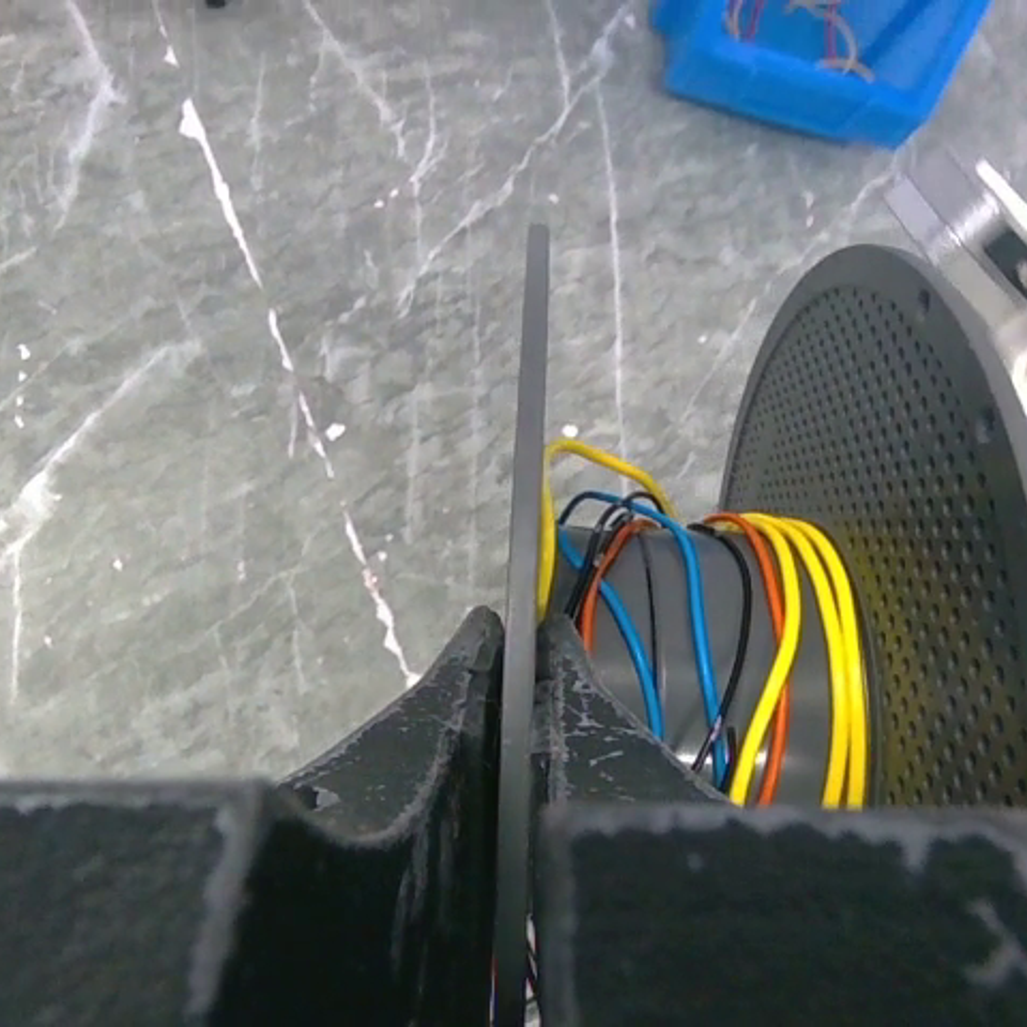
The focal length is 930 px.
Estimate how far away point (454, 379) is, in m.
0.44
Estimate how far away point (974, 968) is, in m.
0.03
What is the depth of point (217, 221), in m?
0.42
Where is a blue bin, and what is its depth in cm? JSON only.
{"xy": [758, 75], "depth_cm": 49.5}
